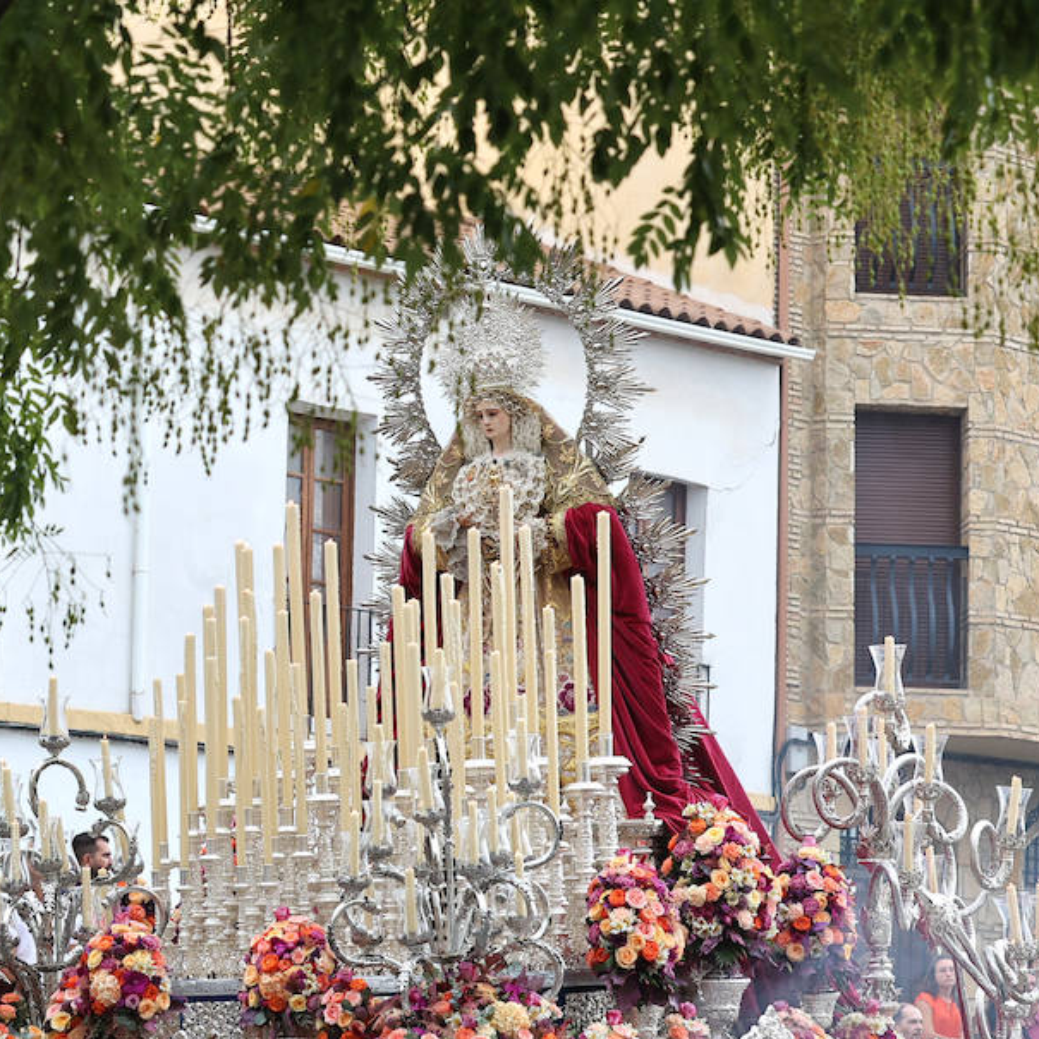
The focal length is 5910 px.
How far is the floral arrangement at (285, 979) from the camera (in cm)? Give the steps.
Edge pixels: (310, 916), (246, 1025)
Physical size ~ 35.2 cm
Size in pixels = sqrt((310 - 246)**2 + (1025 - 916)**2) = 126 px
Depth = focal length * physical size / size in pixels = 5910 * 35.2 / 126 = 1651.0 cm
